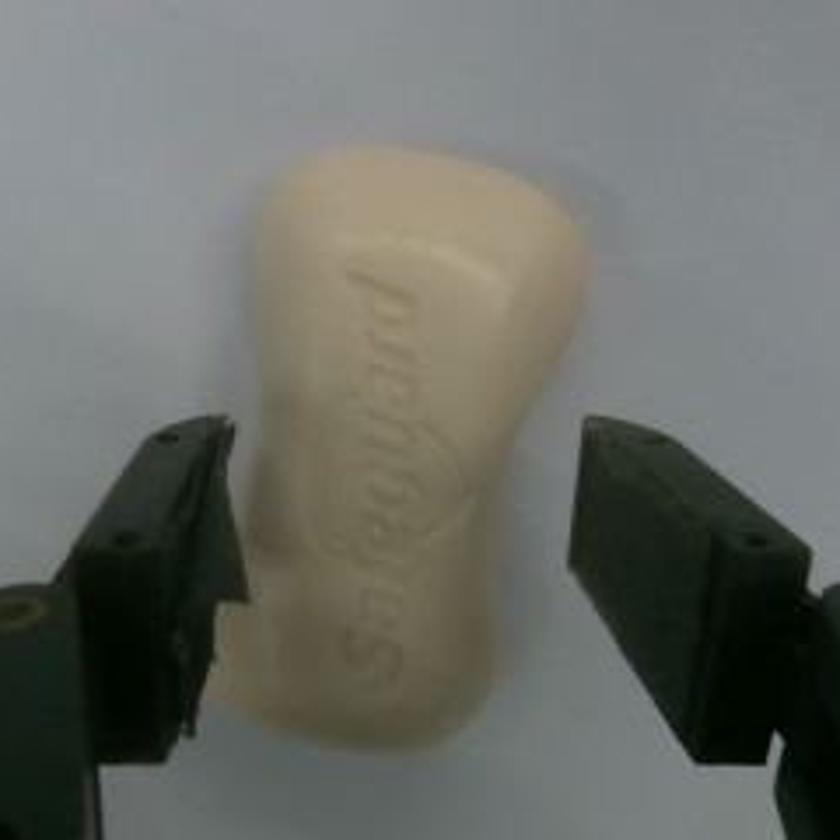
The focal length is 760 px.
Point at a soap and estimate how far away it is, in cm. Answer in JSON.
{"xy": [418, 253], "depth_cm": 11.1}
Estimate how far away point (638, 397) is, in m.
0.142
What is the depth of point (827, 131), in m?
0.133
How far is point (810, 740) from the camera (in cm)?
6.7
